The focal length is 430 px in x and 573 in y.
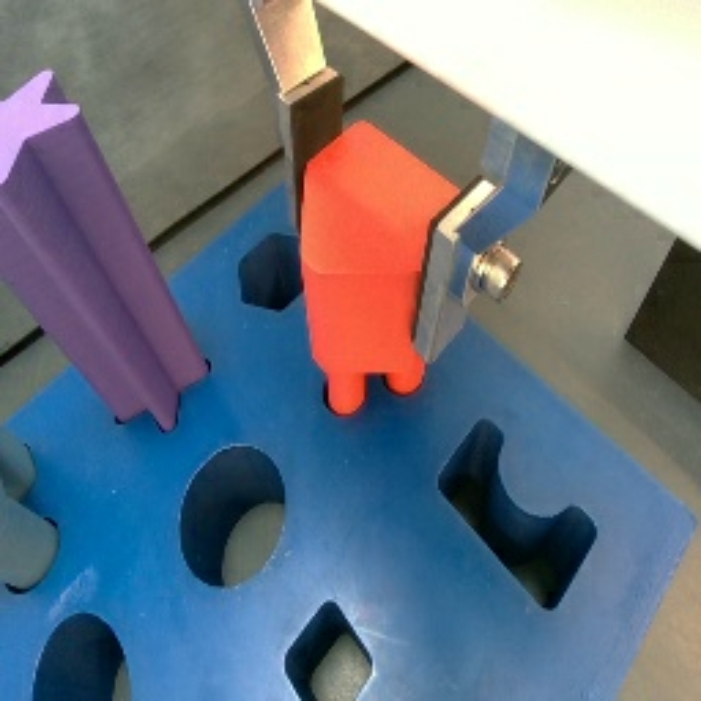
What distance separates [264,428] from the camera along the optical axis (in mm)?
183

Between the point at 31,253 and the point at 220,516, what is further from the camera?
the point at 220,516

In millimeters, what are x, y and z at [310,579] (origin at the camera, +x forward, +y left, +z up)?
(154, 11, -61)

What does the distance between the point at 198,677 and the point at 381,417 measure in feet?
0.317

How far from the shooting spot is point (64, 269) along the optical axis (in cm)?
12.7

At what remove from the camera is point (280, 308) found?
274mm

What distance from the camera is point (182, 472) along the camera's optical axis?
179 millimetres

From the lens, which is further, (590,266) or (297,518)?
(590,266)

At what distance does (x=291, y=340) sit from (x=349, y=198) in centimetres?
7.2

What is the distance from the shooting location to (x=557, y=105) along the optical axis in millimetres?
67

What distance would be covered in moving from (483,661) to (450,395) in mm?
74

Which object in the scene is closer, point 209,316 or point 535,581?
point 535,581

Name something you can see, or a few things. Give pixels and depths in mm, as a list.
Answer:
- board (636, 625): 135 mm

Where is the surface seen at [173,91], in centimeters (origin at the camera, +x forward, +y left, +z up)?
(31.3, 12.4, 14.4)

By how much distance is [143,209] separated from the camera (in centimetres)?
31.1

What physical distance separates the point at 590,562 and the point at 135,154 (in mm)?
326

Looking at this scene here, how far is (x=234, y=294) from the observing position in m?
0.219

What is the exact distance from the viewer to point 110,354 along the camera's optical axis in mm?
152
